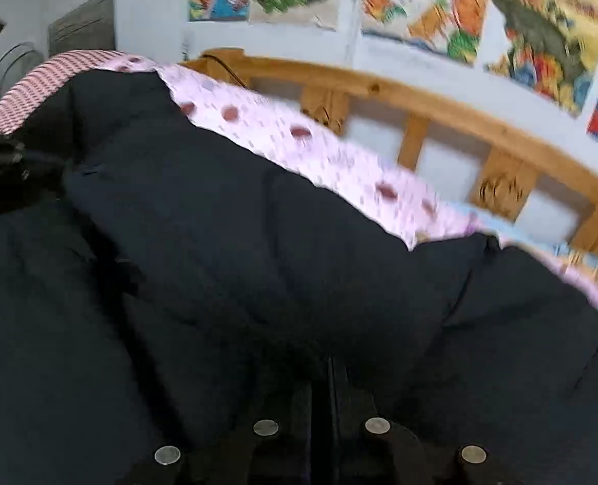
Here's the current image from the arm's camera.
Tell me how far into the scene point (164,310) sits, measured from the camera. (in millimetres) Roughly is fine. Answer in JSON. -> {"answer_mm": 129}
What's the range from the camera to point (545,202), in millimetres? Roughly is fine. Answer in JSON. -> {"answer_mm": 559}
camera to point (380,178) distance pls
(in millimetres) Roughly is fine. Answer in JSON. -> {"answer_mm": 262}
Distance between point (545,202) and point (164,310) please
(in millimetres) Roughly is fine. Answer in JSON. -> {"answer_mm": 763}
